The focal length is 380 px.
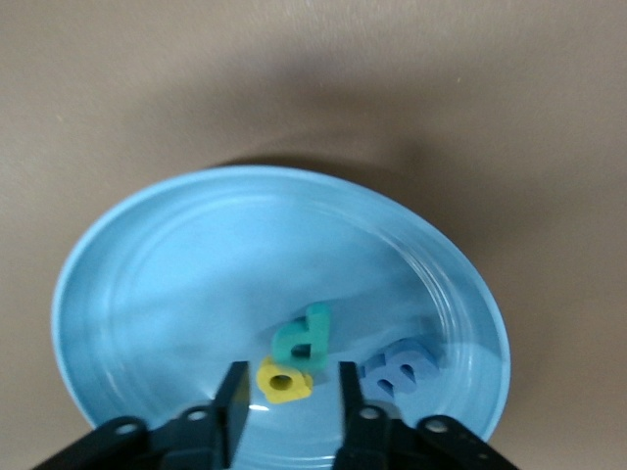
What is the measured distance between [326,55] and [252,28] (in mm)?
27

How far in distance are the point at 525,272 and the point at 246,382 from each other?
127 mm

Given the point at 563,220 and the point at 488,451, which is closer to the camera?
the point at 488,451

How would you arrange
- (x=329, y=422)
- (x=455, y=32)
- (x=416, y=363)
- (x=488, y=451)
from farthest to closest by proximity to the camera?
(x=329, y=422), (x=416, y=363), (x=455, y=32), (x=488, y=451)

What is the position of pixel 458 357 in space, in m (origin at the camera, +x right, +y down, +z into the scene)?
(0.063, 0.053, 0.168)

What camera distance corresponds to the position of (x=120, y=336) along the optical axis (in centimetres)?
17.7

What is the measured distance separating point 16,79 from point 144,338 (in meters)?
0.119

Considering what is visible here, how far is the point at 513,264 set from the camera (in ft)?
0.529

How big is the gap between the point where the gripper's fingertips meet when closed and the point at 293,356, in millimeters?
14

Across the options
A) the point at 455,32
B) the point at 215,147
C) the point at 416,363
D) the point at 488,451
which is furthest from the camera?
the point at 416,363

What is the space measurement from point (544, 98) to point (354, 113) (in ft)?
0.222

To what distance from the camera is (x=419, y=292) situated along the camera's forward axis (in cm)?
16.0

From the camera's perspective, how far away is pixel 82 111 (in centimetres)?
14.7

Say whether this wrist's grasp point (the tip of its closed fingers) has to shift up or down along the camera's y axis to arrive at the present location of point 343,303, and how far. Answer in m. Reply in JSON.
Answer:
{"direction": "up", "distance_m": 0.034}

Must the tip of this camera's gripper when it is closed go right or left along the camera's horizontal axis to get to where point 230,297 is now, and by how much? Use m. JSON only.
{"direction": "left", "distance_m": 0.028}

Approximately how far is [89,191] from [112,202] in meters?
0.010

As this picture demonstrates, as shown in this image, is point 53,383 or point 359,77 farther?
point 53,383

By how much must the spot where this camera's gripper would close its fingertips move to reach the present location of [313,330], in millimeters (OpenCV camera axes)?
(9, -22, 5)

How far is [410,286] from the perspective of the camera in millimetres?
160

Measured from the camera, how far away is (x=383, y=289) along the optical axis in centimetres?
16.3

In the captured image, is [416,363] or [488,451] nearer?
[488,451]

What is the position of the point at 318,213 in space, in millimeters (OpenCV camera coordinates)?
(1, -10, 146)

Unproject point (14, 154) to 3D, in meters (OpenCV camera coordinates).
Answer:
(-0.126, -0.035, 0.156)

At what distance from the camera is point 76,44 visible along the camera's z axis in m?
0.137

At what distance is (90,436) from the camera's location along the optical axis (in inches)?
4.14

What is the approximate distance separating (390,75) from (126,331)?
0.523 ft

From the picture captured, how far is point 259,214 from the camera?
150mm
